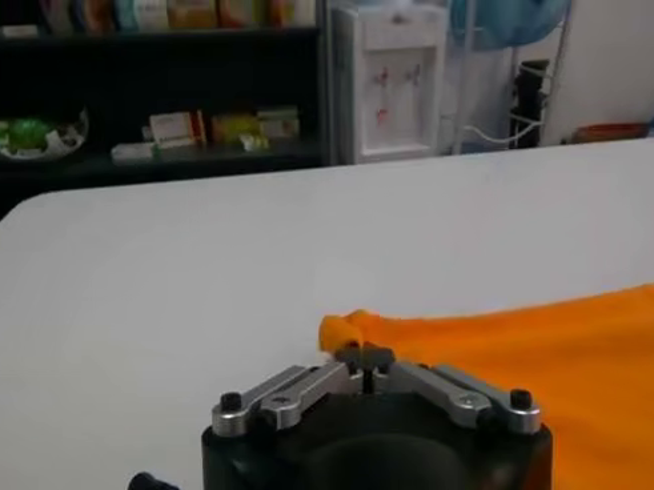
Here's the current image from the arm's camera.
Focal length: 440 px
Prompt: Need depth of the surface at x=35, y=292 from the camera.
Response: 0.31 metres

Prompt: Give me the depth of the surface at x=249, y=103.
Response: 1.62 metres

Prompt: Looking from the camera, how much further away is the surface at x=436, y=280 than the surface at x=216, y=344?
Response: 0.04 metres

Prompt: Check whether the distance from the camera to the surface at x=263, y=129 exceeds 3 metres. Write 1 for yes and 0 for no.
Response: 0

